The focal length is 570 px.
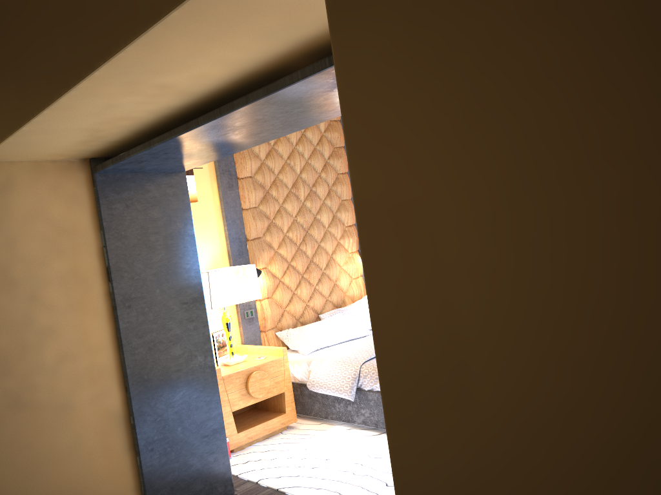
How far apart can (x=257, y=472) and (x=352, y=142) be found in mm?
3410

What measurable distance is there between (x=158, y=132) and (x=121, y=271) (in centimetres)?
91

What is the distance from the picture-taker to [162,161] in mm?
3157

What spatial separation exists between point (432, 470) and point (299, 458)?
3276mm

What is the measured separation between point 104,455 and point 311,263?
3.10 meters

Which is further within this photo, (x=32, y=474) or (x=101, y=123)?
(x=32, y=474)

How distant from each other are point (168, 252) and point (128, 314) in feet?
1.46

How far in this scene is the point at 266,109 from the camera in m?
2.30

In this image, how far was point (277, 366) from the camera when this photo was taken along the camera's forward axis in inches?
186

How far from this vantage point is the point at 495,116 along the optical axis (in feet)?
2.90

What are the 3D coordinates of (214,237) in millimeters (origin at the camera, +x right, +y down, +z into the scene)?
(-1056, -201, 5214)

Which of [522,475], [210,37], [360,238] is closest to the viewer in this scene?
[522,475]

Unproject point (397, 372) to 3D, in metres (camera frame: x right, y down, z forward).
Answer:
(0.13, 0.22, 1.09)

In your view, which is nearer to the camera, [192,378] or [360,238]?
[360,238]

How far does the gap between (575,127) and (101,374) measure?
3.03m

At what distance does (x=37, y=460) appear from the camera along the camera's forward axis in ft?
9.71

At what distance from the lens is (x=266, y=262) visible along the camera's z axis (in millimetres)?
5509

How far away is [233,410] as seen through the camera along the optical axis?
4.41 metres

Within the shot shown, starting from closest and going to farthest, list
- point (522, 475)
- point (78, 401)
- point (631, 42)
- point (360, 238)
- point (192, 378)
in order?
1. point (631, 42)
2. point (522, 475)
3. point (360, 238)
4. point (78, 401)
5. point (192, 378)

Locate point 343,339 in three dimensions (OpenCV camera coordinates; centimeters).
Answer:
(13, 76, 544)

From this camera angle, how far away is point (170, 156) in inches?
120

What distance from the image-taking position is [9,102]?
8.02 feet

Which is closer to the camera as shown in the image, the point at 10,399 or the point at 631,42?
the point at 631,42
